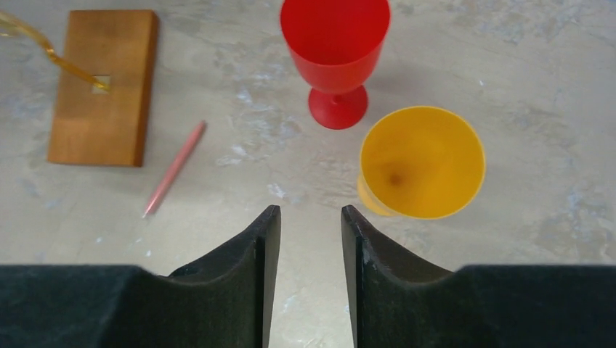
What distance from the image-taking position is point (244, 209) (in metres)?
0.393

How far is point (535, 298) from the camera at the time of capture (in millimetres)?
32

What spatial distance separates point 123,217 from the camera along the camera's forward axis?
15.96 inches

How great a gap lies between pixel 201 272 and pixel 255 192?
32.4 centimetres

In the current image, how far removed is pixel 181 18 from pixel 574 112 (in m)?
0.519

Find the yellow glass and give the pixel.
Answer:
(422, 163)

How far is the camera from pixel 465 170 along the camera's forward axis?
226 millimetres

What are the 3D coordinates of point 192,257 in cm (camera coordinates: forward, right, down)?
(39.1, -15.1, 9.8)

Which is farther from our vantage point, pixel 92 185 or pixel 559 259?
pixel 92 185

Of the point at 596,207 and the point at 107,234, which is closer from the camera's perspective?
the point at 596,207

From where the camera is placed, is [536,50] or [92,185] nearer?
[536,50]

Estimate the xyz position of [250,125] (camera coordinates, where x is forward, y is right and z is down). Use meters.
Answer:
(0.405, -0.081, -0.069)

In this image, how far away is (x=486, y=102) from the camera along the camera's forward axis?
0.383 m

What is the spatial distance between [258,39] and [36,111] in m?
0.327

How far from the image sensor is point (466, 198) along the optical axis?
212mm

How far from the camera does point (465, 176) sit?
0.224 m

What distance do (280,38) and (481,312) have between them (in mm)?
439

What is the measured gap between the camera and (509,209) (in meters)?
0.366
